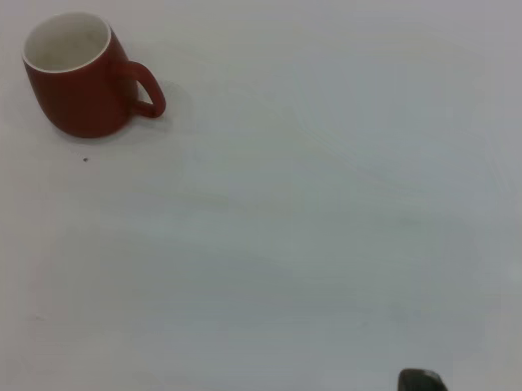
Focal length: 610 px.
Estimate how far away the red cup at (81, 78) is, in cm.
57.9
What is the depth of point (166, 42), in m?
0.670
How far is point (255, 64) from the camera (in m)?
0.648
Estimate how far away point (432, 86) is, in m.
0.624
